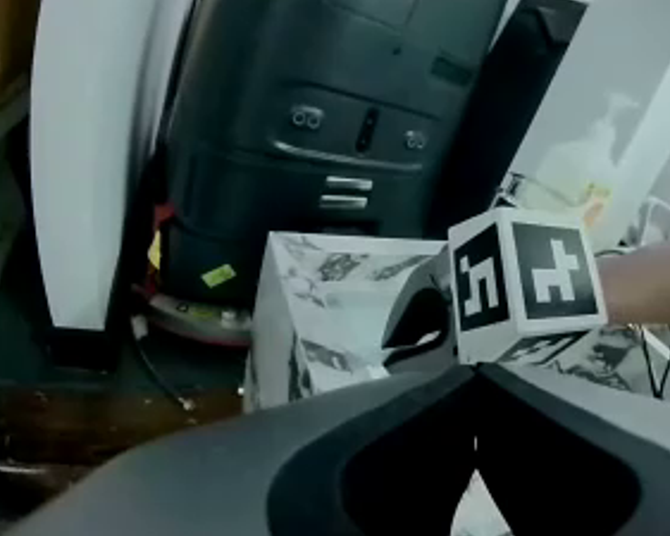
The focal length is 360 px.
**i need the depth for the spot at pixel (253, 101)
Answer in cm.**
about 56cm

**i need the depth for the spot at pixel (647, 141)
Answer in cm.**
about 46cm

**i need the depth for the spot at pixel (554, 260)
Answer in cm.**
about 16cm

